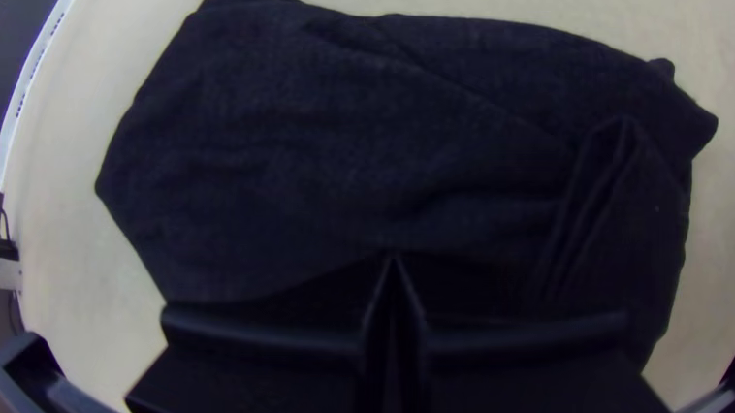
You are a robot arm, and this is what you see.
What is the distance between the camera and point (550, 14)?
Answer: It's roughly 135 millimeters from the lens.
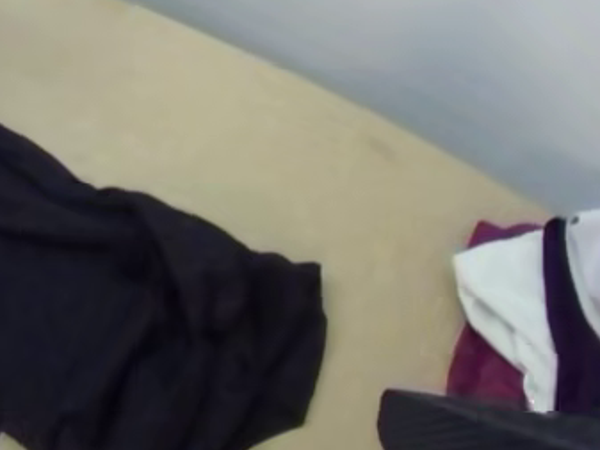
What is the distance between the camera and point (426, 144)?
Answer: It's roughly 591 millimeters from the lens.
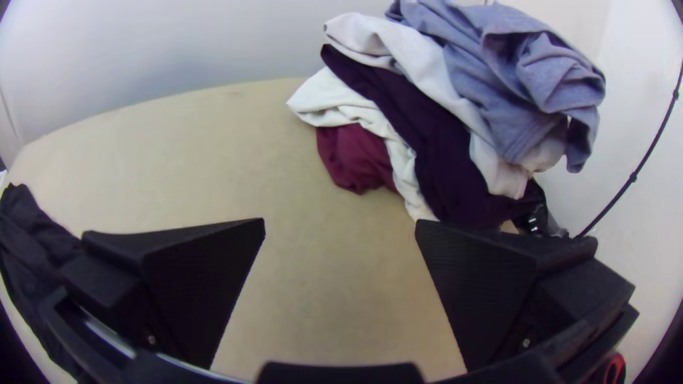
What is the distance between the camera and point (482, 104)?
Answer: It's roughly 157 millimeters from the lens.
